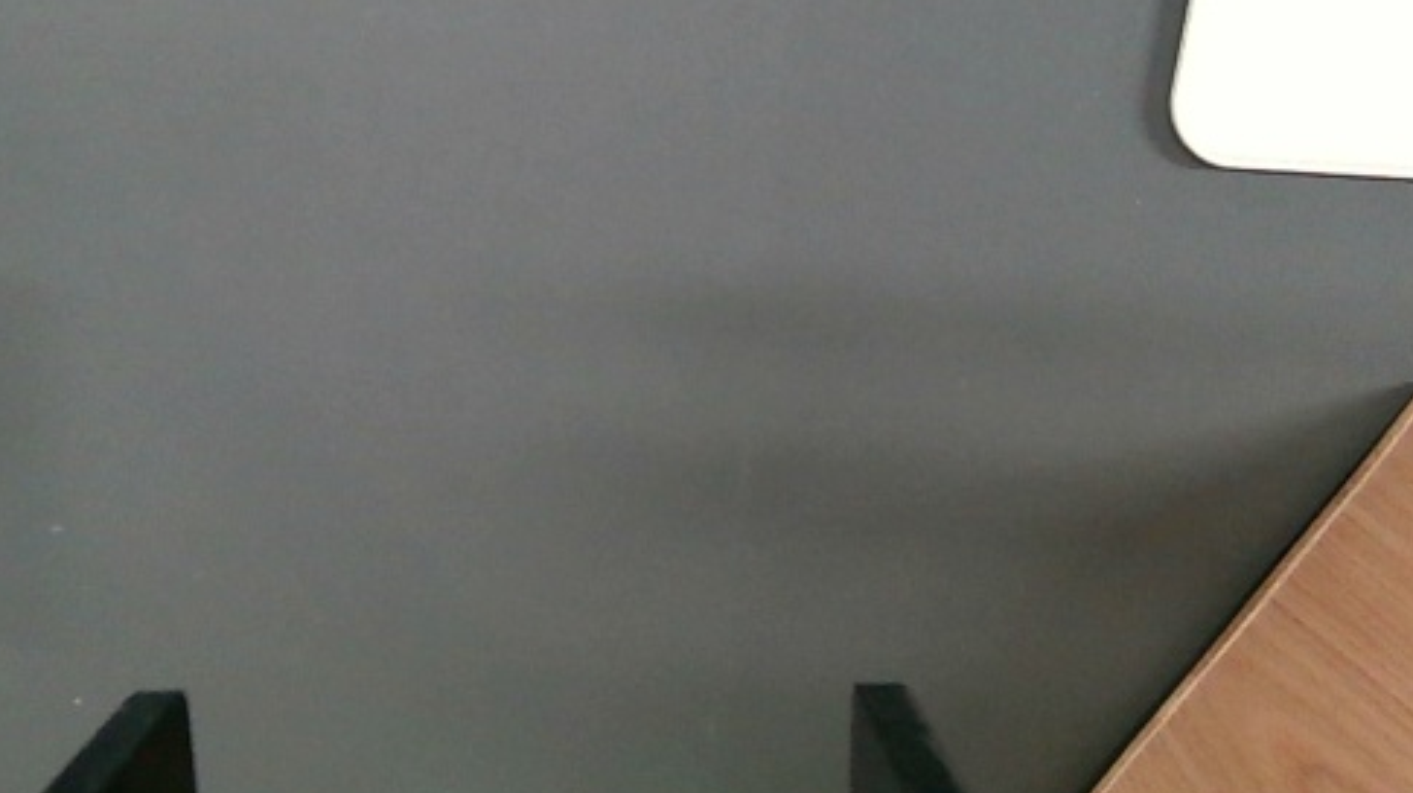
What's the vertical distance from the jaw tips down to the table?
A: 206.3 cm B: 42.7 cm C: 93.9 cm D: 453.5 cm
B
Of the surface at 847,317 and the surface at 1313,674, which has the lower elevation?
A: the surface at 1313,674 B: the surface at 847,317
B
